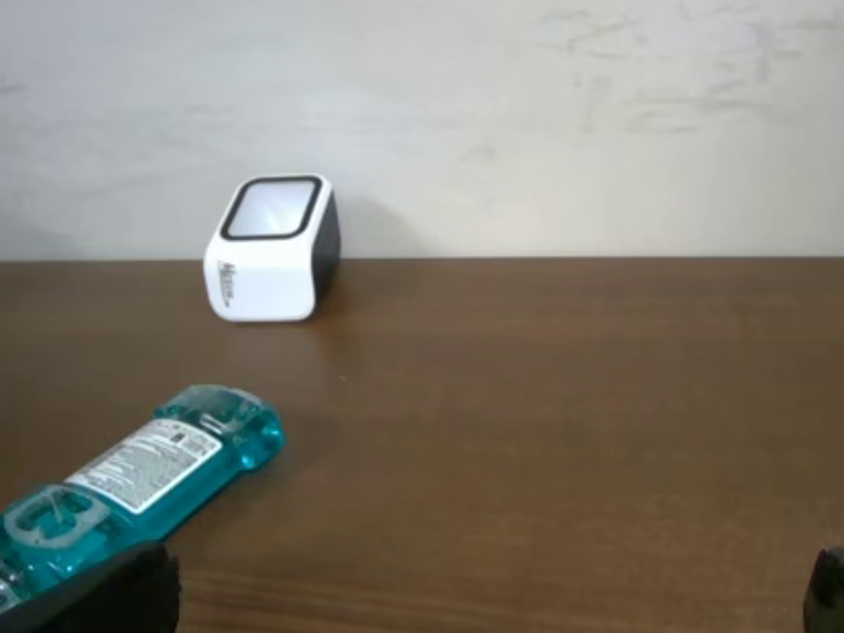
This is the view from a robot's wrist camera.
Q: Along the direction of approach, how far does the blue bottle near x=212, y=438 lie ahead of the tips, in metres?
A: ~0.228m
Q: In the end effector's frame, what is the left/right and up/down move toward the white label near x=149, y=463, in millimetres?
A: left: 174mm, then down: 126mm
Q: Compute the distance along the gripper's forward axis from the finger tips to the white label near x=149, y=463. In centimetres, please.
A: ~20.5cm
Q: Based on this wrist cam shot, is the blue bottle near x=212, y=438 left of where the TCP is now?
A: yes
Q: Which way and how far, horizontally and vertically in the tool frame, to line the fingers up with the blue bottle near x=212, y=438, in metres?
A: left: 0.151m, then down: 0.126m
